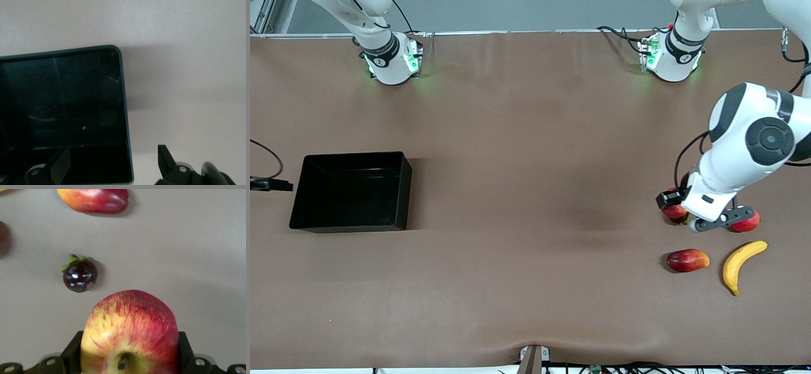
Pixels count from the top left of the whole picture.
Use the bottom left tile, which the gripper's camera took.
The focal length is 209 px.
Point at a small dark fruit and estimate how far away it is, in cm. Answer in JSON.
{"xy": [79, 274], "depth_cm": 35.7}
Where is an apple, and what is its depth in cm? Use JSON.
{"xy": [129, 344], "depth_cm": 12.7}
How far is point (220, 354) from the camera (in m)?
0.432
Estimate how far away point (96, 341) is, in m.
0.127
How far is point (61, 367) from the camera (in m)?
0.108
